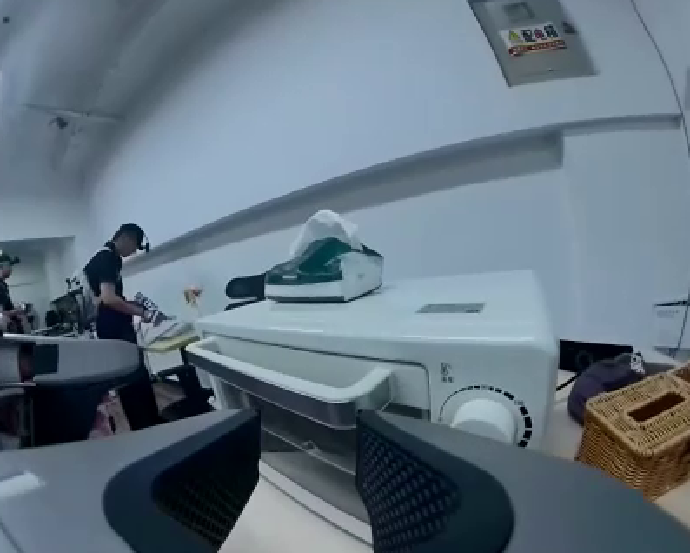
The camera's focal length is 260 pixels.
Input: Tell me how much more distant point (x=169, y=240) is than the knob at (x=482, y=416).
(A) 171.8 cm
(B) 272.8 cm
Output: A
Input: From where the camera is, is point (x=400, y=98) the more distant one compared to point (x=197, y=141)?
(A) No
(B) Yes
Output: A
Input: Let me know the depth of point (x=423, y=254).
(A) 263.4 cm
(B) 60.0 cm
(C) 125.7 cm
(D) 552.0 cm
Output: C
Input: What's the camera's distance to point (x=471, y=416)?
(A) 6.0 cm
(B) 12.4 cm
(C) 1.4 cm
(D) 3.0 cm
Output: B
